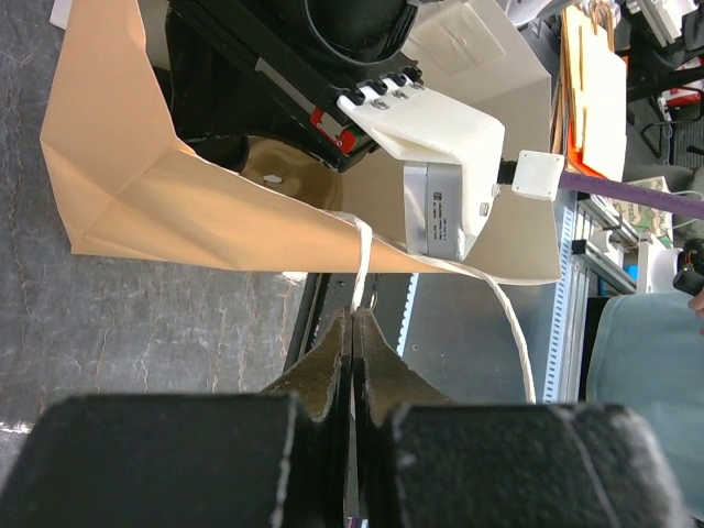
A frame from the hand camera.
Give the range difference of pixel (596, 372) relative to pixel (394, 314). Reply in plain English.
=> Measured from the camera, pixel (596, 372) sits behind pixel (394, 314) by 33.0 centimeters.
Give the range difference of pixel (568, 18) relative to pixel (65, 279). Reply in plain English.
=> Measured from the camera, pixel (568, 18) sits behind pixel (65, 279) by 46.1 centimeters.
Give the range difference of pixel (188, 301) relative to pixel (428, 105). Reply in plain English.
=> Measured from the camera, pixel (188, 301) sits behind pixel (428, 105) by 19.7 centimeters.
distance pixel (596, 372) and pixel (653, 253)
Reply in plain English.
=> Taking depth into account, pixel (596, 372) and pixel (653, 253) are 32.5 centimeters apart.
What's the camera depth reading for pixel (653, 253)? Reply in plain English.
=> Pixel (653, 253) has a depth from the camera of 95.6 centimeters.
